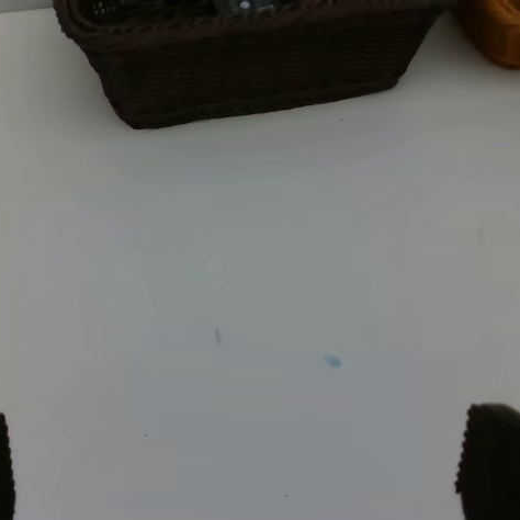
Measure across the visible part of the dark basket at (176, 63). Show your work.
Physical size: about 22.6 cm
Opposite edges: (91, 64), (408, 64)
Apparent size = 408 - 91 = 317 px
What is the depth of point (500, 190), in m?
0.45
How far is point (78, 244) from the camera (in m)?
0.42
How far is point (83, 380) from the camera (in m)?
0.36
